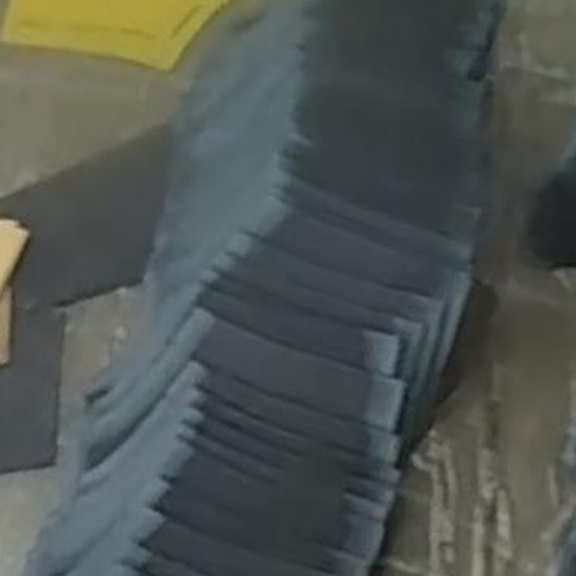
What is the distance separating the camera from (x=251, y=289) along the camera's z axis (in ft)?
1.357

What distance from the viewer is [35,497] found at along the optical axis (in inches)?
16.35

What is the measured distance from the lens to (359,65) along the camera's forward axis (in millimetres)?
444

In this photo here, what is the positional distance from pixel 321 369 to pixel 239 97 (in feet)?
0.374

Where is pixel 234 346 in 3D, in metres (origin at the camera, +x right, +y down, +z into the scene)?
(-0.018, 0.020, 0.412)

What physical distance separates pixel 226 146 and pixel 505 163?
0.112 metres

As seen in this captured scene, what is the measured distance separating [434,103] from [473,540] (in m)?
0.155

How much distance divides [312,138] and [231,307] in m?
0.068

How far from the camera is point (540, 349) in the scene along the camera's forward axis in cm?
43.6

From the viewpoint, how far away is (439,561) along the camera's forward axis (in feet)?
1.315

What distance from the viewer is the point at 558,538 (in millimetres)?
401

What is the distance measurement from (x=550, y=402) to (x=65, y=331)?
0.581 ft

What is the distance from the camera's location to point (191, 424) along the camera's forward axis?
40.5cm

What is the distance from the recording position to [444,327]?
40.6 centimetres

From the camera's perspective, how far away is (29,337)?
44.2 centimetres

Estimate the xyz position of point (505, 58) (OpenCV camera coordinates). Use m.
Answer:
(0.091, -0.096, 0.497)

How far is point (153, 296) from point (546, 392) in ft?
0.474

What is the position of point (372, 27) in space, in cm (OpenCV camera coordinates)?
(3.3, -10.0, 45.7)
